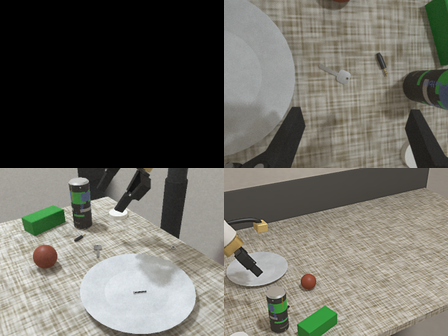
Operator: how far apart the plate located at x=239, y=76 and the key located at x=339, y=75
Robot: The plate located at x=239, y=76 and the key located at x=339, y=75 are 13.7 cm apart.
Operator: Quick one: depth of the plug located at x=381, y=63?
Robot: The camera sees the plug located at x=381, y=63 at a depth of 23.3 cm.
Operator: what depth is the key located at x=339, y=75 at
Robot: Measured from the camera, the key located at x=339, y=75 is 23.2 cm away.
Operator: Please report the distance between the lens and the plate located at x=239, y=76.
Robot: From the lens, the plate located at x=239, y=76 is about 21.9 cm away.
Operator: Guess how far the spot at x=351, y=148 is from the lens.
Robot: The distance from the camera to the spot at x=351, y=148 is 24.4 cm.
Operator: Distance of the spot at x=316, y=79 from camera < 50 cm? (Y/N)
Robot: Y
